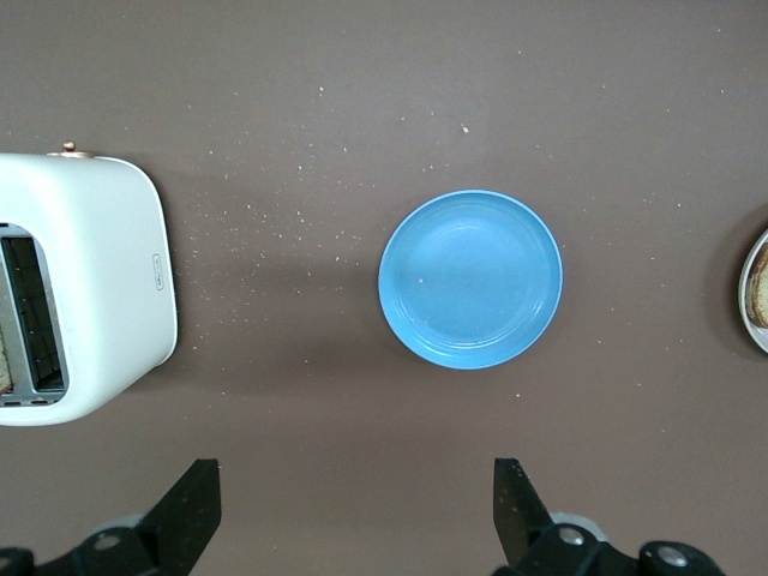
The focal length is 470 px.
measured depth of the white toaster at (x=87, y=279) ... 36.7cm
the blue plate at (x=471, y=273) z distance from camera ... 51.6cm
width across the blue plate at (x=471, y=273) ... 19.7cm
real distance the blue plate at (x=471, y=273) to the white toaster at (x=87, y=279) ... 36.4cm
